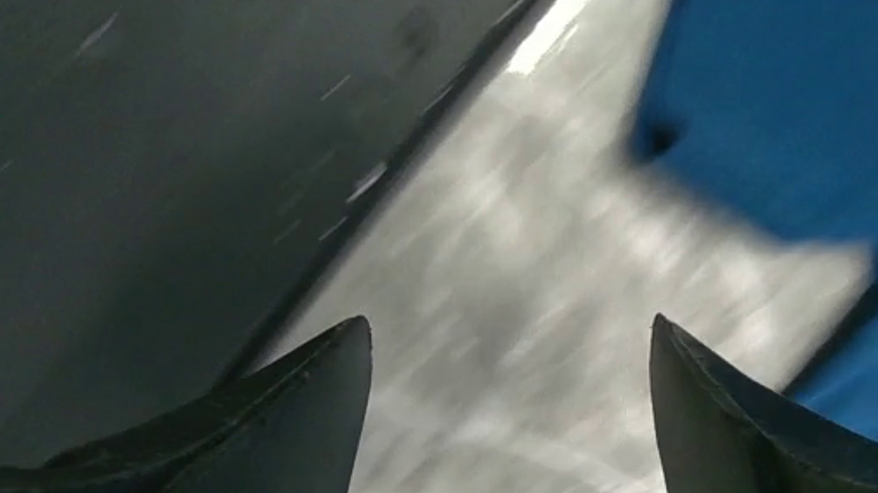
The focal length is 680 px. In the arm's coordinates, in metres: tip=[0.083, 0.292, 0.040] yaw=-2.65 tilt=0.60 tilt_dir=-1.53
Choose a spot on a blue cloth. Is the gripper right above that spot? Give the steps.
Blue cloth: at (861, 75)
Spot straight below the gripper: (476, 280)
Error right in the picture ≈ 0.107 m
Error up in the picture ≈ 0.050 m
Picture right, in the arm's axes = (cos(yaw), sin(yaw)) = (cos(-2.65), sin(-2.65)) = (-0.882, -0.472)
Picture up, in the arm's axes = (-sin(yaw), cos(yaw)) = (0.472, -0.882)
Move = error right × picture right + error up × picture up = 0.107 × (-0.882, -0.472) + 0.050 × (0.472, -0.882) = (-0.071, -0.095) m
Goal = tip + move = (0.083, 0.292) + (-0.071, -0.095) = (0.012, 0.197) m
Distance to move = √((-0.071)² + (-0.095)²) = 0.119 m
Lined up (within 0.02 m)? 0.119 ≥ 0.02, so no
